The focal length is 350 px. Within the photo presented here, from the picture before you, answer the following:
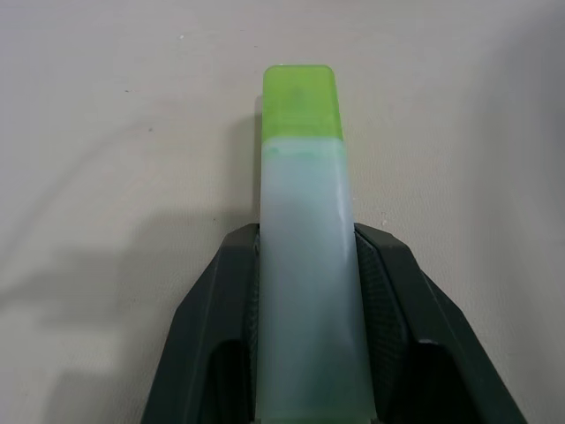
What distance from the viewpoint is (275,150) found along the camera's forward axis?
10.3 centimetres

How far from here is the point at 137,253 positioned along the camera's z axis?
0.360ft

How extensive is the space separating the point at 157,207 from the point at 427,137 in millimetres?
99

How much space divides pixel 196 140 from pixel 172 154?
10 mm

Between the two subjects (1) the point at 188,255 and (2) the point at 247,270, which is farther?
(1) the point at 188,255

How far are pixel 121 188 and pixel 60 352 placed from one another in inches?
2.13

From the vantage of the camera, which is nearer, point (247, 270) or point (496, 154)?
point (247, 270)

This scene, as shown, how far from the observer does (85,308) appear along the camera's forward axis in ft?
0.333

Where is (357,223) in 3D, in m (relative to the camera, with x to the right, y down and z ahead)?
(0.022, 0.002, 0.097)

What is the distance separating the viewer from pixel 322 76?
116 millimetres

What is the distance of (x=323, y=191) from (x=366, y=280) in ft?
0.089

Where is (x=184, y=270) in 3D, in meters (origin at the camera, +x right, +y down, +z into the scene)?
(-0.029, 0.017, 0.105)

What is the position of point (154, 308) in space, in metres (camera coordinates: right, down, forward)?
(-0.037, 0.027, 0.101)

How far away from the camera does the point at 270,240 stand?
0.289 feet

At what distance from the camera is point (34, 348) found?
0.317 ft

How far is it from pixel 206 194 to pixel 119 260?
34 mm

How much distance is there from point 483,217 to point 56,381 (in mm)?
134

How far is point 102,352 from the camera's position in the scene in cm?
9.6

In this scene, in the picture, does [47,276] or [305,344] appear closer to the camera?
[305,344]

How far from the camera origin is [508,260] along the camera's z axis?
0.339ft

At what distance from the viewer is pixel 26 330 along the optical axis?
99 millimetres
